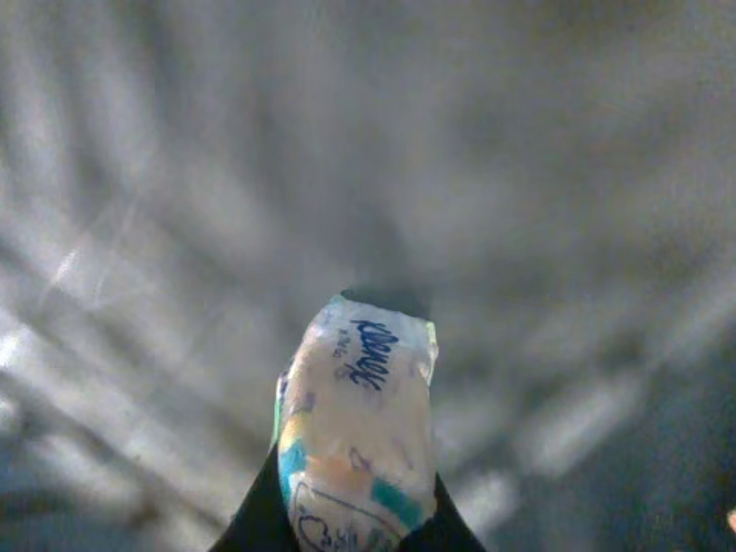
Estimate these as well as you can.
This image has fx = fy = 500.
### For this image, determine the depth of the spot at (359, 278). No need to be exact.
12 cm

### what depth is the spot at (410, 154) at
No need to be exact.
11 cm

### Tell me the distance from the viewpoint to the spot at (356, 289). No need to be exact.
12 cm

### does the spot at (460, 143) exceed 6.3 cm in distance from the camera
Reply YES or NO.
YES

